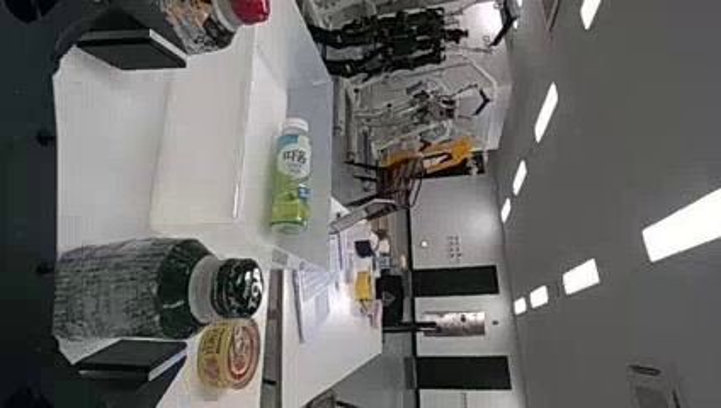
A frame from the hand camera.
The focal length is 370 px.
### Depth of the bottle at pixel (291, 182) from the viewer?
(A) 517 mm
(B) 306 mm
(A)

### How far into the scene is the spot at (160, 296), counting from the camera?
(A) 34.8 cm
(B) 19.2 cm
(B)

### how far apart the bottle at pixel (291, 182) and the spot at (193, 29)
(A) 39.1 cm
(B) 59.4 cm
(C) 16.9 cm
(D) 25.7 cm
(D)

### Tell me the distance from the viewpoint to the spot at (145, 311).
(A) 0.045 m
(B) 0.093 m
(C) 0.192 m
(C)

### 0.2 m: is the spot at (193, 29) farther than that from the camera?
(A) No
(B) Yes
(B)

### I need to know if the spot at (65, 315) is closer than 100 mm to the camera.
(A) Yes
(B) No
(B)

